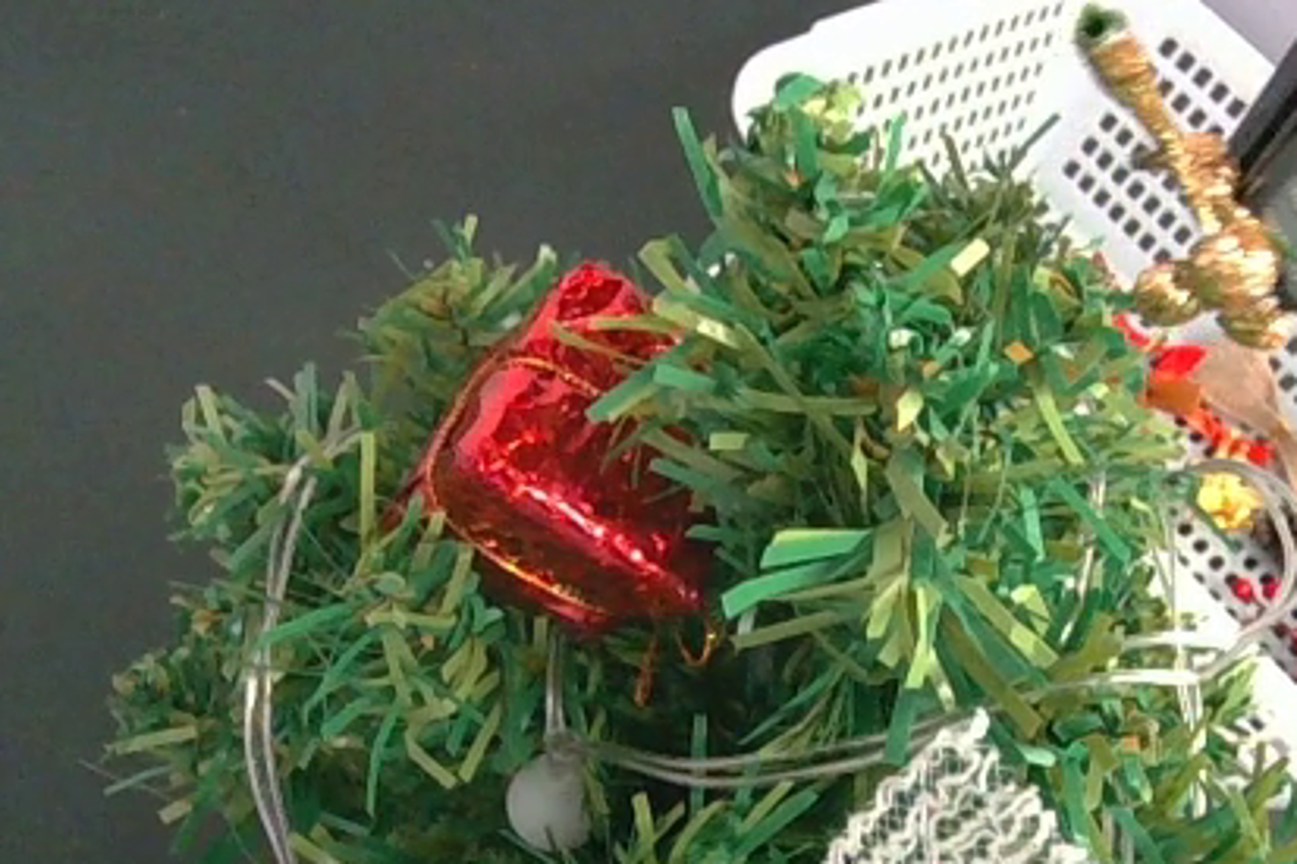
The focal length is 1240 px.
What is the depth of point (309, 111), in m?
0.501
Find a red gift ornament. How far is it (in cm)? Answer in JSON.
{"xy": [563, 510], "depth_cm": 14.5}
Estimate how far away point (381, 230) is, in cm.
48.2
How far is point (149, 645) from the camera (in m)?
0.377
